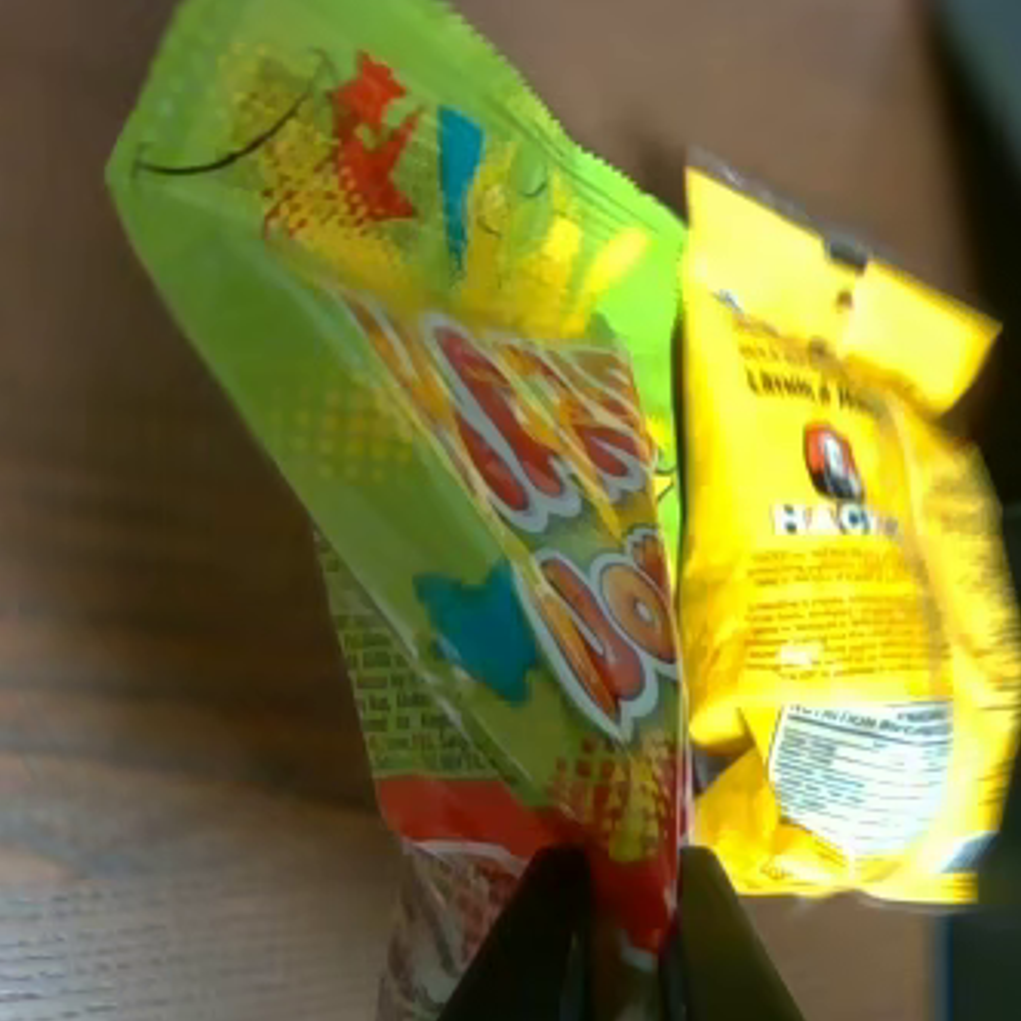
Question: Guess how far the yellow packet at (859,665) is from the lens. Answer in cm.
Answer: Roughly 21cm.

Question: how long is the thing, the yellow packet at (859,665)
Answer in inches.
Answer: Roughly 6in.

